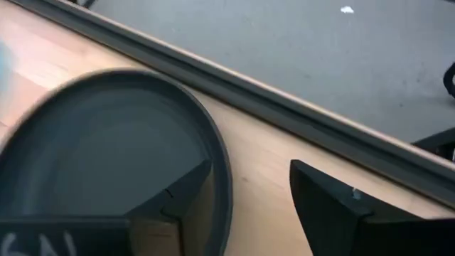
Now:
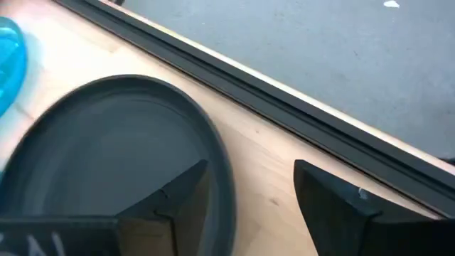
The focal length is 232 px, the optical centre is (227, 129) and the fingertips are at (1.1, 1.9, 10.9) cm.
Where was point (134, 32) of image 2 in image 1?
[106, 34]
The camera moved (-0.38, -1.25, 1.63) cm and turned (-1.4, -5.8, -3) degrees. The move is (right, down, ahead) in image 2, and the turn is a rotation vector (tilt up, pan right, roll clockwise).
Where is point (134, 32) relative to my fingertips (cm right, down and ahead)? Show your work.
In image 1: (106, 34)
Lens distortion: small
With the camera's turn undone = (106, 34) rotated by (1.4, 5.8, 3) degrees = (138, 26)
Disparity in y = 26 - 32 = -6 px, too small to triangulate
Depth ≈ 20.0 cm
Right of the camera ≈ -8.2 cm
Down from the camera ≈ -8.5 cm
From the fingertips = (right, down, depth) - fingertips = (-8.2, -8.5, 20.0) - (1.1, 1.9, 10.9) = (-9.3, -10.4, 9.1) cm
Would the fingertips close on that exact spot? no
